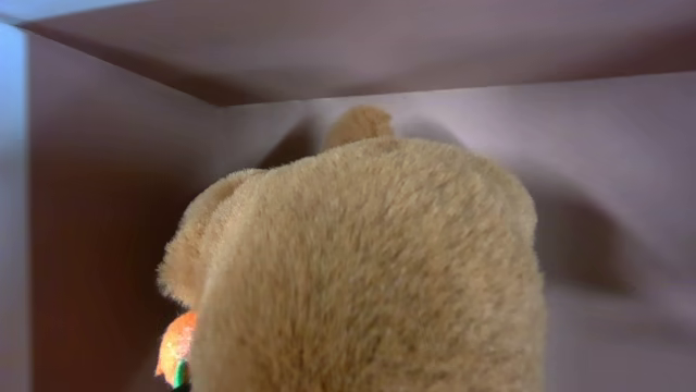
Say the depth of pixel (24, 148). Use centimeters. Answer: 8.2 cm
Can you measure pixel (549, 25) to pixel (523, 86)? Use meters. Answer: 0.050 m
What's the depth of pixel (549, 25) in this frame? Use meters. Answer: 0.081 m
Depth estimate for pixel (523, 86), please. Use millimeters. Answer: 127 mm
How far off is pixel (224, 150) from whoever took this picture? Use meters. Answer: 0.156 m
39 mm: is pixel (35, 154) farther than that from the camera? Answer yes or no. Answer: yes
